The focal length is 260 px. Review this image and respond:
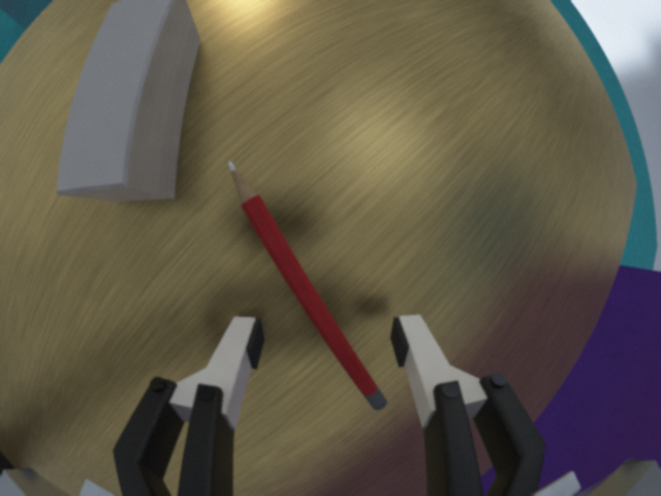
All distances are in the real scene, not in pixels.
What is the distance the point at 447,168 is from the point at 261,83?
8.2cm

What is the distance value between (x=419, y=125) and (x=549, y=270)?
0.395 ft

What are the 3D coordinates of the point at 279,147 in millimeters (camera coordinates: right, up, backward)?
(-18, 35, -86)

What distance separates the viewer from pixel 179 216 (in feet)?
0.266

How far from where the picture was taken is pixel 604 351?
0.219m

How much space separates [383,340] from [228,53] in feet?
0.433

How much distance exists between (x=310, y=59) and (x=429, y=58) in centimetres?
5.7

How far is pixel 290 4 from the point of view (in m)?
0.079

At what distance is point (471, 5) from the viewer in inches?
3.81

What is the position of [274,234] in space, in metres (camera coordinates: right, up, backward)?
(-0.018, 0.004, -0.082)

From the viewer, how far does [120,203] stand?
7.5 cm

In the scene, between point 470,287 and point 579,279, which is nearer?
point 470,287

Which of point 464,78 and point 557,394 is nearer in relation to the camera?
point 464,78

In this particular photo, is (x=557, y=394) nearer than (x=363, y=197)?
No

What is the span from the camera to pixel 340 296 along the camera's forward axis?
0.312ft

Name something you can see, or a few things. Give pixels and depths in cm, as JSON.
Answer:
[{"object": "pencil", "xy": [305, 289], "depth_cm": 8.5}, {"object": "block", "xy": [130, 104], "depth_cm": 4.4}]

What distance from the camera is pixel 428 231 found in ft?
0.328

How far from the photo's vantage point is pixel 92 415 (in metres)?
0.075
